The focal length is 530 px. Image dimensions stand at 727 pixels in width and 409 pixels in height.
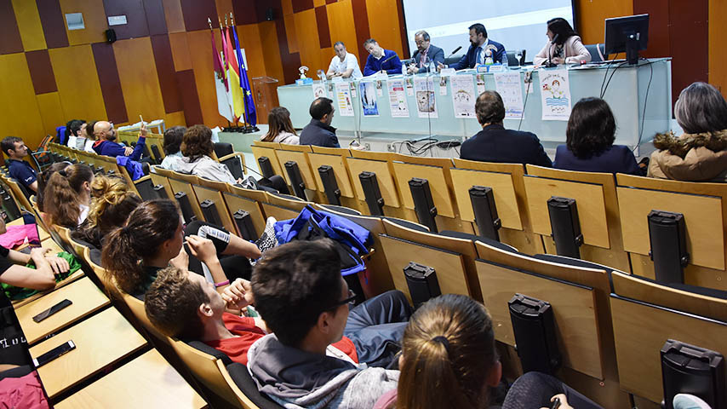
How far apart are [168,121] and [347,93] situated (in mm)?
5118

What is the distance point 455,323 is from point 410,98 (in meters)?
5.89

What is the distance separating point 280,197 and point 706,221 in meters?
2.18

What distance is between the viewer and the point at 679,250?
7.61 feet

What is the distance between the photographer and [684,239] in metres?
2.33

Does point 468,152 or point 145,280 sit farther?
point 468,152

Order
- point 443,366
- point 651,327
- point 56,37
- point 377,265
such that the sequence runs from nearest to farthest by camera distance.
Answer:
1. point 443,366
2. point 651,327
3. point 377,265
4. point 56,37

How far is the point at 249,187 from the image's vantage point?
3.97 meters

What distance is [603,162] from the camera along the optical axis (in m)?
2.86

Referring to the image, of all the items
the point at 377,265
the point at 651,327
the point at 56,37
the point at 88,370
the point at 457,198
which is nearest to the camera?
the point at 651,327

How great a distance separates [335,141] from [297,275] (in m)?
3.54

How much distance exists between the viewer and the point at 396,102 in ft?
22.9

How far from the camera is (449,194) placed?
3453mm

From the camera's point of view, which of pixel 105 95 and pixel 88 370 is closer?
pixel 88 370

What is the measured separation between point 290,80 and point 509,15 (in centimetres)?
559

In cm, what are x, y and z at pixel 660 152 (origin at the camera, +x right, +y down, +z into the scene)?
(151, -26, 270)

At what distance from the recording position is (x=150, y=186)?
559 centimetres

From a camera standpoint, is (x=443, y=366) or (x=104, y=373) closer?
(x=443, y=366)

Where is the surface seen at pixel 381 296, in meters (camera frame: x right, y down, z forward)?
(0.08, 0.40, 2.30)

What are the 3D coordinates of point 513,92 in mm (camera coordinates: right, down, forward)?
(1596, -1189, 5617)

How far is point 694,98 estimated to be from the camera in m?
2.69

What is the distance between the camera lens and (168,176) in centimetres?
476

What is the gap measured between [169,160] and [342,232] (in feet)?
10.1
